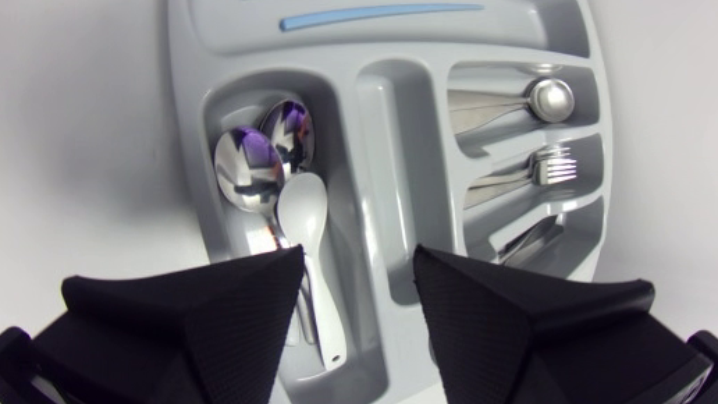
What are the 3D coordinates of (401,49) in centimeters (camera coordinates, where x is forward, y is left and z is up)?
(13.5, -2.0, 7.1)

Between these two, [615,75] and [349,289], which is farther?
[615,75]

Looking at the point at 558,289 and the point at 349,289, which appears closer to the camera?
the point at 558,289

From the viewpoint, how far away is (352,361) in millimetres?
187

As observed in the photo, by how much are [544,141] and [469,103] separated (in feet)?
0.283

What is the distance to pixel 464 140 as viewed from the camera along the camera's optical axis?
0.212 m

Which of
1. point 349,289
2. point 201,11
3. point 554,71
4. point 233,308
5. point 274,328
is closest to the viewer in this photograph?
point 233,308

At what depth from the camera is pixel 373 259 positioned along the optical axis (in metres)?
0.149

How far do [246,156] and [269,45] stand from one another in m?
0.066

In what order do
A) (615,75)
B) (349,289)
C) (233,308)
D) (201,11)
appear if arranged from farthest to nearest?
(615,75), (349,289), (201,11), (233,308)

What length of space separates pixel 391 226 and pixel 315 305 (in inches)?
2.50

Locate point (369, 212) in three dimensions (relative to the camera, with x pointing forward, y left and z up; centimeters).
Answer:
(14.3, -0.5, -0.5)

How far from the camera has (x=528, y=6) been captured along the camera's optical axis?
0.820 ft

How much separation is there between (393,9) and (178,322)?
202 millimetres

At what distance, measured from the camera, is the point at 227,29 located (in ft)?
0.440

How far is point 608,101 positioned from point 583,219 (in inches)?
11.51

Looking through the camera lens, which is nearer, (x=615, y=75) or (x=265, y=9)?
(x=265, y=9)

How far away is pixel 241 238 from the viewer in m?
0.143

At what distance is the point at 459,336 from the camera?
0.267ft

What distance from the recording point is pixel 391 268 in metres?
0.186

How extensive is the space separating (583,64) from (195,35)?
304 mm

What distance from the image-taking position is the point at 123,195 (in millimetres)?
122

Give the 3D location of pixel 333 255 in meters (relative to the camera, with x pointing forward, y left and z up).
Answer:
(0.170, 0.014, -0.029)
